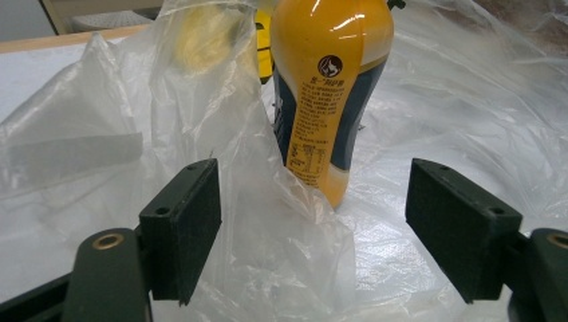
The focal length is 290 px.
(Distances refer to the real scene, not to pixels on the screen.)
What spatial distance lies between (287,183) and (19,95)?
0.962 ft

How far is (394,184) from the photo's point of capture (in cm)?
22.9

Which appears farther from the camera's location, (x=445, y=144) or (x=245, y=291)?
(x=445, y=144)

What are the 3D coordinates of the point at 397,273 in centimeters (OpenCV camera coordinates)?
(6.9, 6.9, 17.8)

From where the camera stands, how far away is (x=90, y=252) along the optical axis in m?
0.060

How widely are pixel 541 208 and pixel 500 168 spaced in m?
0.043

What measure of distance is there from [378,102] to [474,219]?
0.254 metres

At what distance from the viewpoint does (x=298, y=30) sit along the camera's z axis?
12.2 cm

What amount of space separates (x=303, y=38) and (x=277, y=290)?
0.130 m

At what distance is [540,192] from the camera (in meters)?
0.230

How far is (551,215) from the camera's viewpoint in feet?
0.705

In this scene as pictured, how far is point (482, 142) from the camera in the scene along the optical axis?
272mm

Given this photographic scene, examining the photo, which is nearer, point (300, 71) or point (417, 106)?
point (300, 71)

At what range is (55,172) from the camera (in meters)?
0.207

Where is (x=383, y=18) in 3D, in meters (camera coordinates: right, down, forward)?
(0.042, -0.061, 0.123)

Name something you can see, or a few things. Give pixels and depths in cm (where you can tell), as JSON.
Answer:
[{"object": "clear plastic bag", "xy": [275, 222]}, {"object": "orange juice bottle", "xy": [328, 86], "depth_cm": 12.9}]

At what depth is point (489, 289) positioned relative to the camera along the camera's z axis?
68 millimetres

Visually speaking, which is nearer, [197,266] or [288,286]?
[197,266]
